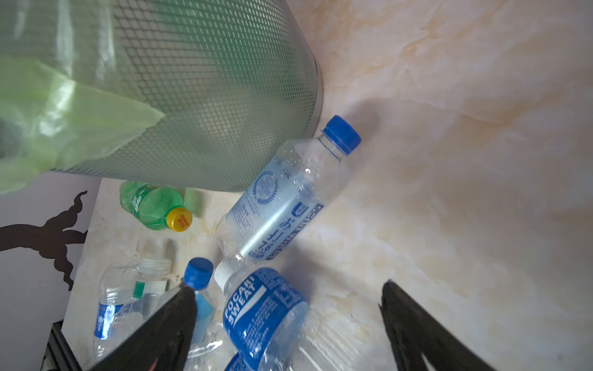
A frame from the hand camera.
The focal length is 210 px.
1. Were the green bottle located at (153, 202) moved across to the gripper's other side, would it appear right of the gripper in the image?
Yes
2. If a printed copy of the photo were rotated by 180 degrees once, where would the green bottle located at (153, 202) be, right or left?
Right
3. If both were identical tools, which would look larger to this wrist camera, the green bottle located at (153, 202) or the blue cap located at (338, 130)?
The blue cap
